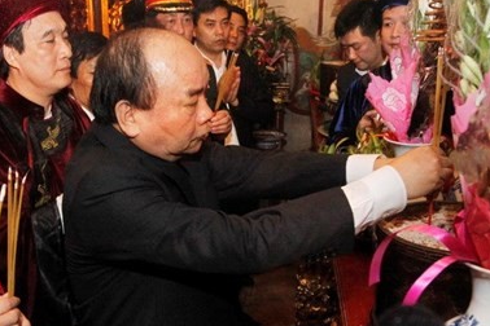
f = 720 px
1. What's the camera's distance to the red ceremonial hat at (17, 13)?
Close to 176.9cm.
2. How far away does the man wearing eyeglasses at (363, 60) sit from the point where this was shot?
Estimated at 258.3cm.
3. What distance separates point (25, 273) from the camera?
171.4cm.
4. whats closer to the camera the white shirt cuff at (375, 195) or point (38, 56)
That's the white shirt cuff at (375, 195).
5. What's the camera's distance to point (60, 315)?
Maybe 170.1cm.
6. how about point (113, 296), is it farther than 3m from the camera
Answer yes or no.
No.
